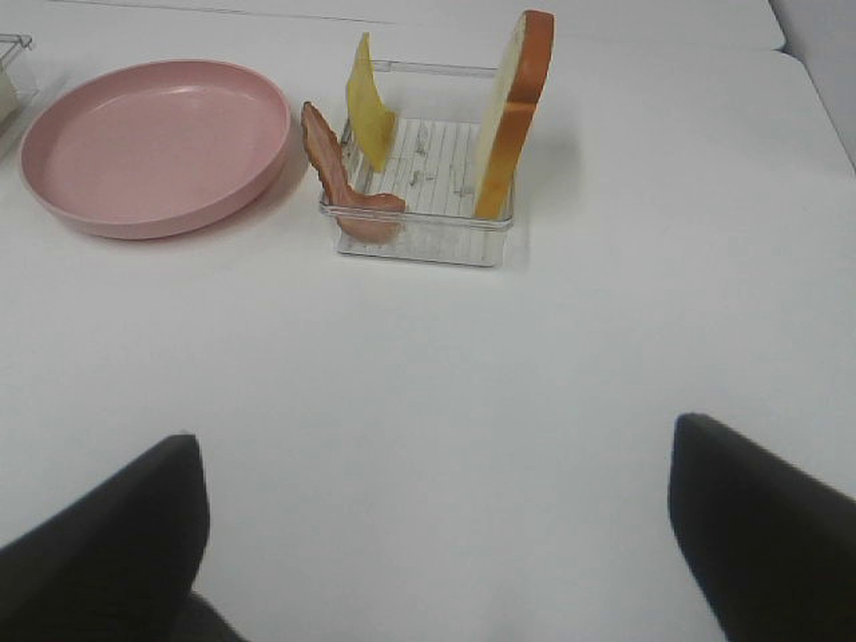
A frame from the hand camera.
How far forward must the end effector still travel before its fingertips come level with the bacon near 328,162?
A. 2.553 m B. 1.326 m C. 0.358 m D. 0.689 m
C

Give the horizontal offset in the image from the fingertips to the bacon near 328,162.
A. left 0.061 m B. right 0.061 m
A

